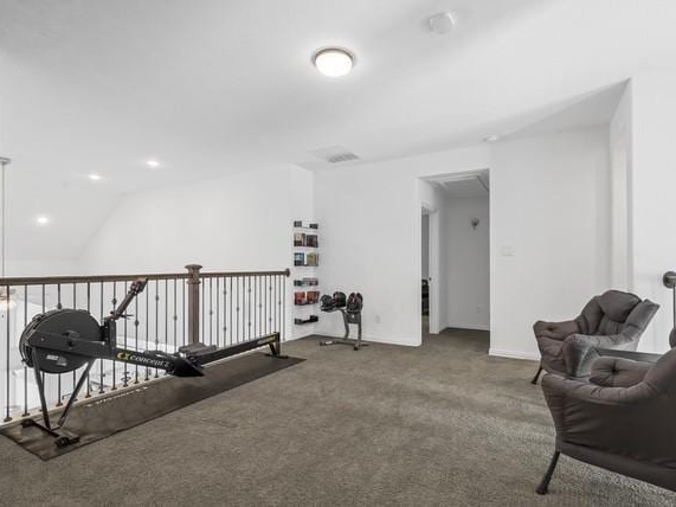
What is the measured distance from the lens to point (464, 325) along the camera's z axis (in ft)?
21.2

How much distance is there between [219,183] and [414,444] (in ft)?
18.3

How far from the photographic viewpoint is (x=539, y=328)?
10.4 feet

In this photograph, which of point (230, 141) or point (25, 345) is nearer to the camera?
point (25, 345)

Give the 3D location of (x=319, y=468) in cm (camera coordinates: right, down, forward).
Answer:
(-10, 122, 201)

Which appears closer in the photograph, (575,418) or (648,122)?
(575,418)

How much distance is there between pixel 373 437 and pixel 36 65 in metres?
3.75

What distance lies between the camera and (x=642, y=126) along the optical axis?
2869 millimetres

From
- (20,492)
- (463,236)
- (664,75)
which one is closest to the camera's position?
(20,492)

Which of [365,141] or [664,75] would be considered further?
[365,141]

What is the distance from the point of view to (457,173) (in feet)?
15.8

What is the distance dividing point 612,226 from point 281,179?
4.47 metres

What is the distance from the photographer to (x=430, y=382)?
345 centimetres

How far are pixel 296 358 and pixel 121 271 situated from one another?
5.69 meters

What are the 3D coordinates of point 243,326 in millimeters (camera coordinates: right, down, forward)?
(-1480, 1146, 5627)

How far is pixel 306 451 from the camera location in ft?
7.19

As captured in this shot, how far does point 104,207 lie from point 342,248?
575 cm

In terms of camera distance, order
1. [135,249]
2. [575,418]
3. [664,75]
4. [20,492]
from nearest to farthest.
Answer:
1. [575,418]
2. [20,492]
3. [664,75]
4. [135,249]

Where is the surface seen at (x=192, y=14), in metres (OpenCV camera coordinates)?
(-0.89, -1.48, 2.22)

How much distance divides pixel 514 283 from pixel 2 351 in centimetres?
995

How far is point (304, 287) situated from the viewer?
18.7 feet

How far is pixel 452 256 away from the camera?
6.62 m

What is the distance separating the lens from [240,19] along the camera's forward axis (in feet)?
7.41
